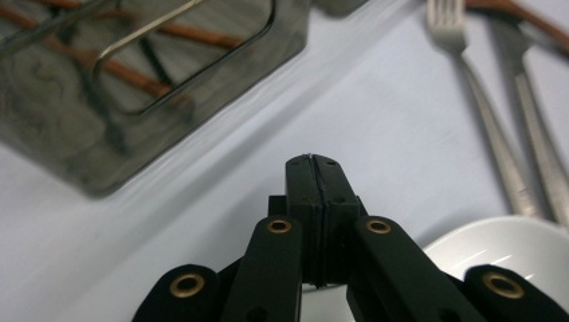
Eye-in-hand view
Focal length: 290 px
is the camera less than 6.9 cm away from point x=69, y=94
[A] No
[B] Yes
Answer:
A
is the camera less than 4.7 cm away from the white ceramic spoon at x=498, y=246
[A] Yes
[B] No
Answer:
B
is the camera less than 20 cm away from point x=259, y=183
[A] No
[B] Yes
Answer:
B
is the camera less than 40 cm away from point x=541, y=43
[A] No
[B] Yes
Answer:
B
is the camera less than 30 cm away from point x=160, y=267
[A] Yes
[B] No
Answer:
A
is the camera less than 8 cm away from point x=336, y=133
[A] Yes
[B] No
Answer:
B
